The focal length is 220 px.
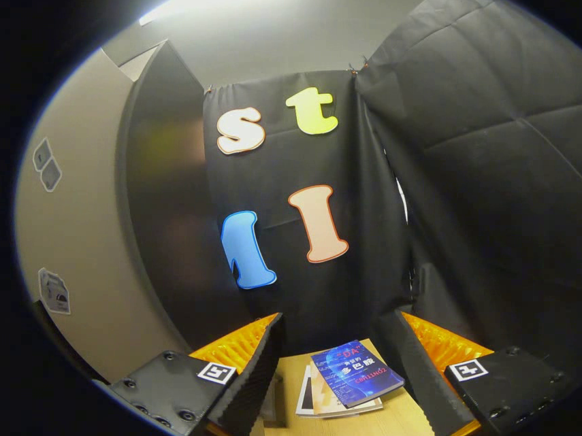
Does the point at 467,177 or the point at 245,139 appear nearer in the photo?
the point at 467,177

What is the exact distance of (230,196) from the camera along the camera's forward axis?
2.564 ft

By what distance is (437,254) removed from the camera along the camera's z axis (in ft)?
1.902

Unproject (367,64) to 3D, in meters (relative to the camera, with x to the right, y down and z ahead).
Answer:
(0.291, -0.807, 0.726)

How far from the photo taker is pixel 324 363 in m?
0.489

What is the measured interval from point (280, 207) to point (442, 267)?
24.14 inches

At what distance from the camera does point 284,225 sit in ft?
2.594

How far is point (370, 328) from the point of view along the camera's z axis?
804 millimetres

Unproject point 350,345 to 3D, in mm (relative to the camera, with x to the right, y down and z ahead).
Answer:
(159, 440, 539)

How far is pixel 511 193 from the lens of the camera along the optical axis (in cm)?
25.3

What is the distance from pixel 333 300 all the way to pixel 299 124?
814mm

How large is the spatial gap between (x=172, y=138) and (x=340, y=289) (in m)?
0.785

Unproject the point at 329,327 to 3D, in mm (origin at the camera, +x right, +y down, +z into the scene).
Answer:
(136, 512, 789)

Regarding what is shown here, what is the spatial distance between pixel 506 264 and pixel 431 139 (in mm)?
416

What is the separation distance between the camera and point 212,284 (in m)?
0.415

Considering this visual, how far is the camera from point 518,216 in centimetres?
24.5

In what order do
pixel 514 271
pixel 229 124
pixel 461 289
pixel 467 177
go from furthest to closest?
pixel 229 124 → pixel 461 289 → pixel 467 177 → pixel 514 271

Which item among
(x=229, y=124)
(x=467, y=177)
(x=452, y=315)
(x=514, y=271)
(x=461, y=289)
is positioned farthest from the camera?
(x=229, y=124)

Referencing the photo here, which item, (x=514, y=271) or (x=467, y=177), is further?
(x=467, y=177)

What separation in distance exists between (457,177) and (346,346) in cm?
62.8

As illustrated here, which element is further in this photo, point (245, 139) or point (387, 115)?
point (245, 139)

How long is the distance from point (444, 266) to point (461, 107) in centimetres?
54.1

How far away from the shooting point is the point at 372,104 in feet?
2.376
